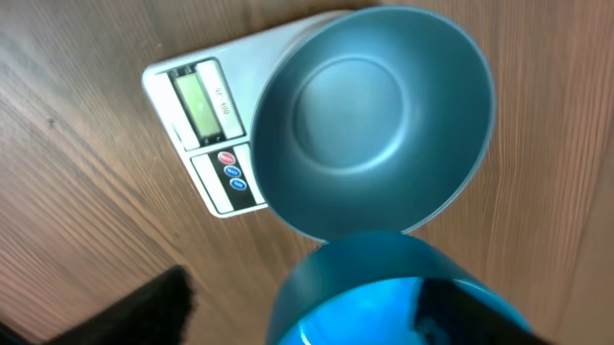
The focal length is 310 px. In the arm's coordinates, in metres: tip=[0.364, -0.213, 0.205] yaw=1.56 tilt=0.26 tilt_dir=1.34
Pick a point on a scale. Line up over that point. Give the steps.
Scale: at (203, 85)
Spot straight below the gripper: (260, 135)
Gap right in the picture ≈ -0.035 m
Gap up in the picture ≈ 0.016 m
Picture right, in the arm's axes = (cos(yaw), sin(yaw)) = (cos(1.56), sin(1.56)) = (0.011, 1.000)
Picture up, in the arm's axes = (-sin(yaw), cos(yaw)) = (-1.000, 0.011)
Move = gap right × picture right + gap up × picture up = -0.035 × (0.011, 1.000) + 0.016 × (-1.000, 0.011) = (-0.016, -0.035) m
New position = tip + move = (0.364, -0.213) + (-0.016, -0.035) = (0.348, -0.248) m
Distance to move = √((-0.016)² + (-0.035)²) = 0.038 m
Lined up before moving (within 0.02 m)? 0.038 ≥ 0.02, so no
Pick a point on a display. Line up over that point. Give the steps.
Display: at (197, 103)
Spot straight below the gripper: (260, 135)
Gap right in the picture ≈ -0.042 m
Gap up in the picture ≈ 0.001 m
Picture right, in the arm's axes = (cos(yaw), sin(yaw)) = (cos(1.56), sin(1.56)) = (0.011, 1.000)
Picture up, in the arm's axes = (-sin(yaw), cos(yaw)) = (-1.000, 0.011)
Move = gap right × picture right + gap up × picture up = -0.042 × (0.011, 1.000) + 0.001 × (-1.000, 0.011) = (-0.001, -0.042) m
New position = tip + move = (0.364, -0.213) + (-0.001, -0.042) = (0.363, -0.255) m
Distance to move = √((-0.001)² + (-0.042)²) = 0.042 m
Lined up before moving (within 0.02 m)? 0.042 ≥ 0.02, so no
